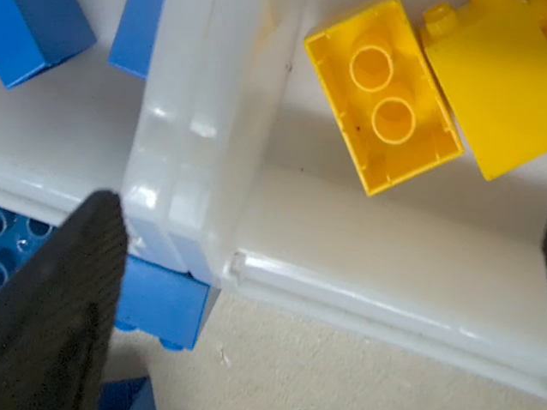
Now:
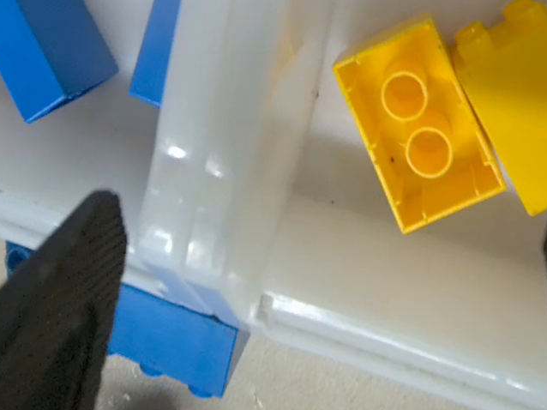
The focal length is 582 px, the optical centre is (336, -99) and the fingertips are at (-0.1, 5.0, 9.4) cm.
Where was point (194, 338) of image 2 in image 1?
[168, 295]
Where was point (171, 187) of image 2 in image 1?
[156, 145]
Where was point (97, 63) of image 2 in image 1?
[76, 33]
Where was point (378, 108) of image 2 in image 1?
[346, 80]
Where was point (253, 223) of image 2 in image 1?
[229, 186]
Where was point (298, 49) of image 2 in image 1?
[278, 23]
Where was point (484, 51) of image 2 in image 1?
[450, 29]
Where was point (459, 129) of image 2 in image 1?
[422, 99]
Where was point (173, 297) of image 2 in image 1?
[150, 254]
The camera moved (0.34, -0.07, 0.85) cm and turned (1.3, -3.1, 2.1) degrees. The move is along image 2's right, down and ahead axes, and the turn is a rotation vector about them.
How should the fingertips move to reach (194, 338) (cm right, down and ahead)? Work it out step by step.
Match in image 1: (168, 295)
Lens distortion: small
Without the rotation = (168, 295) rotated by (-1.3, 3.1, -2.1) degrees = (214, 314)
Shift in y = 314 - 338 = -24 px
Pixels from centre = 314 - (-99) = 413 px
Depth = (focal length * move down - pixels from centre * move ahead) / shift = (582 * (-0.07) - 413 * 0.85) / (-24) = (-40.74 - 351.05) / (-24) = -391.79 / (-24) = 16.3 cm
Right of the camera: about -4.0 cm
Down from the camera: about 11.5 cm
Offset = (right, down, depth) - fingertips = (-4.0, 11.5, 16.3) - (-0.1, 5.0, 9.4) = (-3.9, 6.5, 6.9) cm
Between the fingers? no
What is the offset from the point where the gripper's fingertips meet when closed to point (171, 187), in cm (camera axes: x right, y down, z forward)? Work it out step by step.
Match in image 1: (156, 145)
Lens distortion: small
Without the rotation = (156, 145) rotated by (-1.3, 3.1, -2.1) degrees = (198, 163)
Shift in x = 198 - 171 = 27 px
Pixels from centre = 198 - 336 = -138 px
Depth = (focal length * move right - pixels from centre * move ahead) / shift = (582 * 0.34 - (-138) * 0.85) / 27 = (197.88 - (-117.3)) / 27 = 315.18 / 27 = 11.7 cm
Right of the camera: about -3.3 cm
Down from the camera: about 5.4 cm
Offset = (right, down, depth) - fingertips = (-3.3, 5.4, 11.7) - (-0.1, 5.0, 9.4) = (-3.2, 0.4, 2.3) cm
Between the fingers? no
